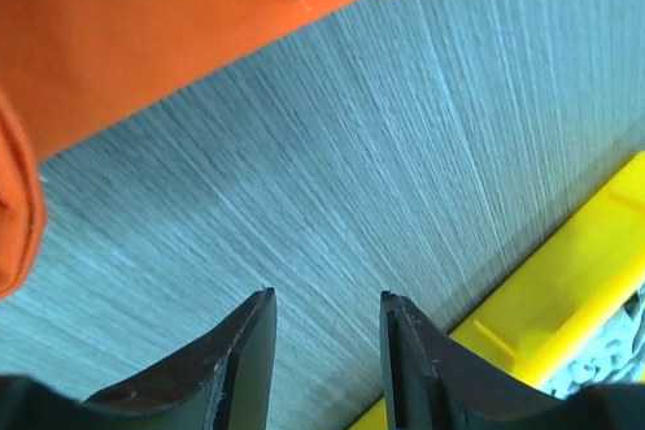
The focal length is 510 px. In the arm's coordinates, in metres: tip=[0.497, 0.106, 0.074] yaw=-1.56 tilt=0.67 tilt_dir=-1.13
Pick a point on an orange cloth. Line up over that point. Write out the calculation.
Orange cloth: pixel (88, 20)
Going straight down, the gripper lands at: (248, 215)
Offset right in the image: about -0.038 m
Offset up in the image: about 0.073 m
Image right, in the arm's axes = (cos(yaw), sin(yaw)) = (cos(-1.56), sin(-1.56)) = (0.011, -1.000)
Image up, in the arm's axes = (-sin(yaw), cos(yaw)) = (1.000, 0.011)
Move = offset right * image right + offset up * image up = -0.038 * (0.011, -1.000) + 0.073 * (1.000, 0.011) = (0.073, 0.039) m
Goal = tip + move = (0.497, 0.106) + (0.073, 0.039) = (0.570, 0.145) m
Distance to move = sqrt(0.073^2 + 0.039^2) = 0.083 m
Lined up to begin with (within 0.02 m)? 0.083 >= 0.02, so no
